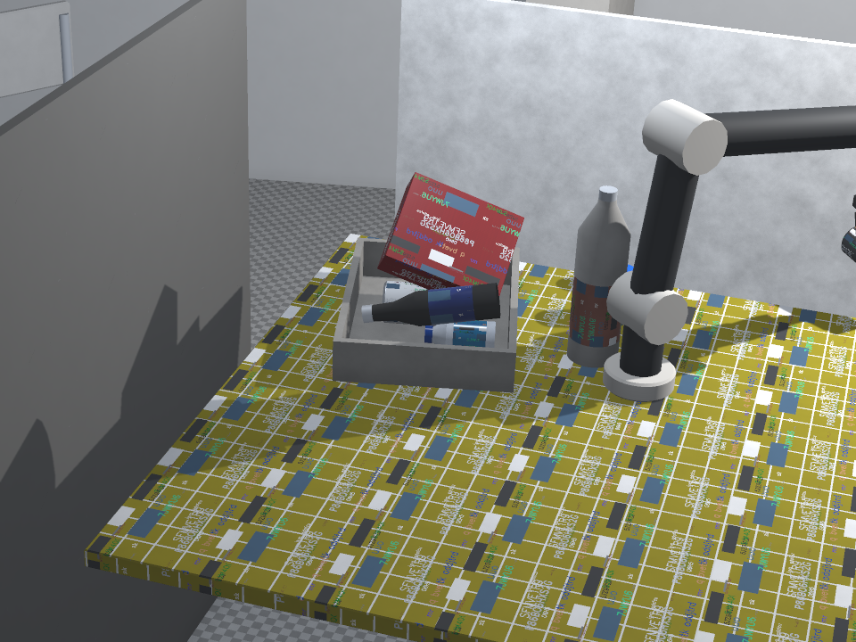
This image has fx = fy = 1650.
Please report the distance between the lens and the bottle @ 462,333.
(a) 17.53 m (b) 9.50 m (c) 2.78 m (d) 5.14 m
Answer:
(c) 2.78 m
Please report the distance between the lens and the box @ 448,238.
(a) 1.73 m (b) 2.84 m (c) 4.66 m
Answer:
(b) 2.84 m
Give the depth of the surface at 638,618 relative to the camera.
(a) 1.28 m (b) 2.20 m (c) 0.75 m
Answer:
(b) 2.20 m
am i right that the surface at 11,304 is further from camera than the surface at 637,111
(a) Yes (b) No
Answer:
(b) No
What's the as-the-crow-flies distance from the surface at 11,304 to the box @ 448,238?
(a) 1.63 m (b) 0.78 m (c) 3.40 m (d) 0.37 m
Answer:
(b) 0.78 m
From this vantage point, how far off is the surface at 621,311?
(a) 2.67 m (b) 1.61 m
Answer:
(a) 2.67 m
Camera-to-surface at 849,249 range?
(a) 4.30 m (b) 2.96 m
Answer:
(b) 2.96 m
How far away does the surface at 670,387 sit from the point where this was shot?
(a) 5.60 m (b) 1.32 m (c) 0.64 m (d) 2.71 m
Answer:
(d) 2.71 m
